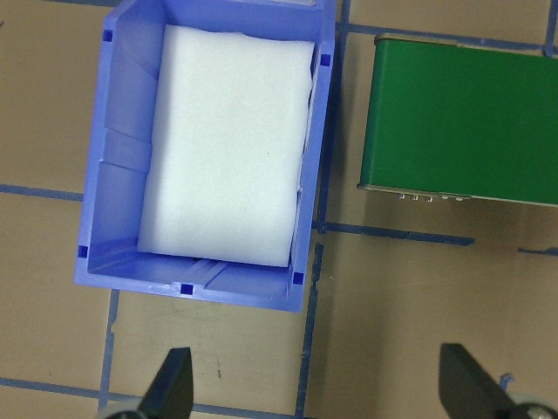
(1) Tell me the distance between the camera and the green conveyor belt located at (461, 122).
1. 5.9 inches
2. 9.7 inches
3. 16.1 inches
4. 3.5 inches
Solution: 3. 16.1 inches
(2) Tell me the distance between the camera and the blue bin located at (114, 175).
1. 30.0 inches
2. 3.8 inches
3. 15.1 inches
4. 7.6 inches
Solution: 3. 15.1 inches
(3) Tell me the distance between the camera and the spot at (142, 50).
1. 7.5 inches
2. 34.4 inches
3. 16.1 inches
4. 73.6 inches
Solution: 3. 16.1 inches
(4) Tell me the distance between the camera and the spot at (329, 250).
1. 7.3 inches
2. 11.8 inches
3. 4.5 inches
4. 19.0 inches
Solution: 4. 19.0 inches
